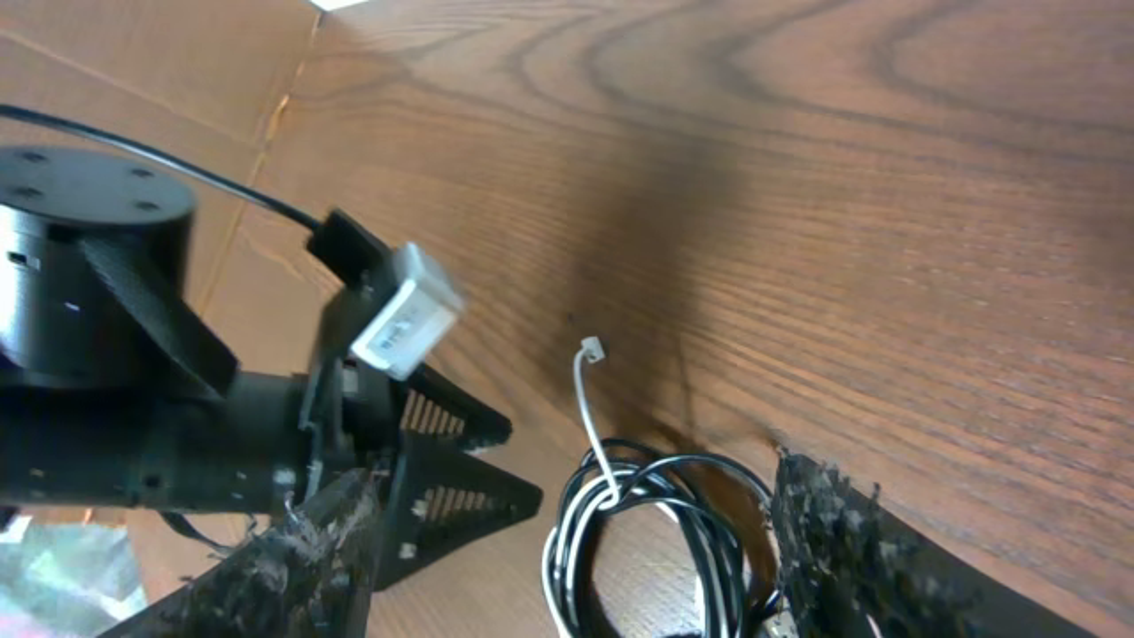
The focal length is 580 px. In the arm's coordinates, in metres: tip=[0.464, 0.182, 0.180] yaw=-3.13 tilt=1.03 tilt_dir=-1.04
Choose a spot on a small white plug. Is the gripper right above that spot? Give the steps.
Small white plug: pixel (592, 346)
Going straight down, the gripper lands at: (860, 550)
Error right in the image ≈ -0.121 m
Error up in the image ≈ 0.110 m
Image right, in the arm's axes = (cos(yaw), sin(yaw)) = (cos(-3.13), sin(-3.13)) = (-1.000, -0.012)
Image up, in the arm's axes = (-sin(yaw), cos(yaw)) = (0.012, -1.000)
Move = error right * image right + error up * image up = -0.121 * (-1.000, -0.012) + 0.110 * (0.012, -1.000) = (0.122, -0.109) m
New position = tip + move = (0.464, 0.182) + (0.122, -0.109) = (0.586, 0.073) m
Length of the move = sqrt(0.122^2 + (-0.109)^2) = 0.164 m
Lined up (within 0.02 m)? 0.164 >= 0.02, so no
